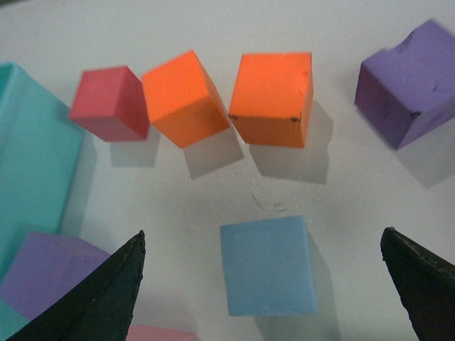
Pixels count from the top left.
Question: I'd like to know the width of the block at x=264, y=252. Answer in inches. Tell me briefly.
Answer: The block at x=264, y=252: about 2.2 inches.

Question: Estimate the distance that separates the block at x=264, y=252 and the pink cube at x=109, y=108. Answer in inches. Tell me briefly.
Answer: Roughly 8.3 inches in a straight line.

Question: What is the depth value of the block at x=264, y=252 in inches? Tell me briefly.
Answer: 7.4 inches from the camera.

